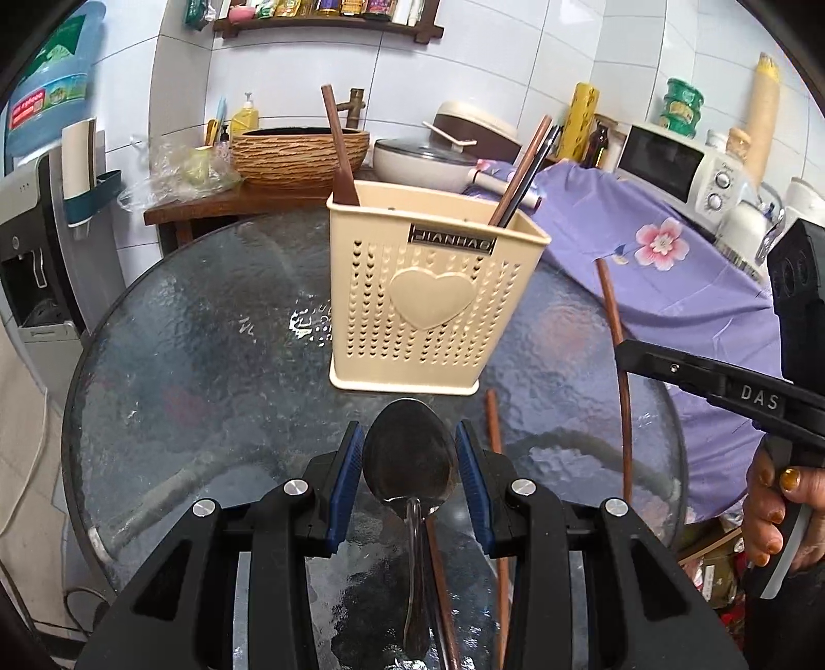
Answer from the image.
**Question:** Hey, how wide's the cream perforated holder seen at (428, 289) in mm?
**Answer:** For the cream perforated holder seen at (428, 289), the width is 130 mm.

**Question:** checking depth order, the steel spoon seen at (410, 459) or the cream perforated holder seen at (428, 289) nearer the camera?
**Answer:** When the steel spoon seen at (410, 459) and the cream perforated holder seen at (428, 289) are compared by distance to the camera, the closer is the steel spoon.

**Question:** need distance the steel spoon seen at (410, 459) to the cream perforated holder seen at (428, 289)
Use mm.
**Answer:** The distance of the steel spoon seen at (410, 459) from the cream perforated holder seen at (428, 289) is about 123 mm.

